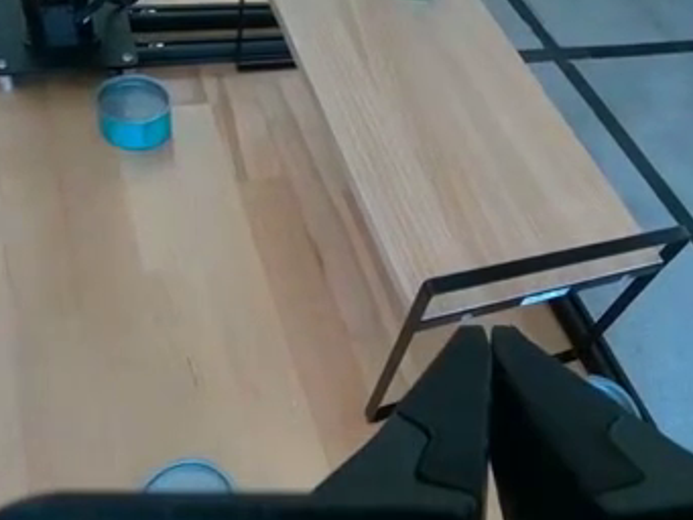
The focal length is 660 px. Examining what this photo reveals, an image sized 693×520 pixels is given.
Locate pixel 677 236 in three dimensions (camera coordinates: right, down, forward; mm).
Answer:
(227, -16, 426)

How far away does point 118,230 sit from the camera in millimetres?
563

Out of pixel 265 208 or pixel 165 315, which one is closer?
pixel 165 315

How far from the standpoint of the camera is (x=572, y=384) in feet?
0.258

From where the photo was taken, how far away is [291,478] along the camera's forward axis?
46.8 centimetres

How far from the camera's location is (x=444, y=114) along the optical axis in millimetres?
495

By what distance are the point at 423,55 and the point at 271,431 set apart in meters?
0.321

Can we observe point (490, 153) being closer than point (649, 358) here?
Yes

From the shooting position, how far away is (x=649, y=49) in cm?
256.2

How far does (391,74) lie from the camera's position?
512 mm

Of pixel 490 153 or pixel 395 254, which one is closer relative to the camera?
pixel 395 254

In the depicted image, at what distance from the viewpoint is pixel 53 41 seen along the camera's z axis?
2.070 ft

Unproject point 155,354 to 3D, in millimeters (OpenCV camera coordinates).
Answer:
(-141, 70, 505)

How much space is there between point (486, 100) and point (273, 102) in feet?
0.839

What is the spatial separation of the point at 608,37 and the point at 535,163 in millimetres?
2422

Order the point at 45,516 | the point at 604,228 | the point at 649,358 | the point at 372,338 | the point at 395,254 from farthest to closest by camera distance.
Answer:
1. the point at 649,358
2. the point at 372,338
3. the point at 604,228
4. the point at 395,254
5. the point at 45,516

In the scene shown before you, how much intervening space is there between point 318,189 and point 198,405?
0.236 metres

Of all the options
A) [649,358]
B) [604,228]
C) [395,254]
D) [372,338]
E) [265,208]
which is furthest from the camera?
[649,358]

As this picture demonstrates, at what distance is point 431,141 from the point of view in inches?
18.74

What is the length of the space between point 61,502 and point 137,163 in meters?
0.606

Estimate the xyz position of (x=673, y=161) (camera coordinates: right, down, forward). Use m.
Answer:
(1.139, -0.344, 2.160)

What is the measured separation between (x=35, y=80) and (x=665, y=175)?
2006mm

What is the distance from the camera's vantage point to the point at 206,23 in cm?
71.8
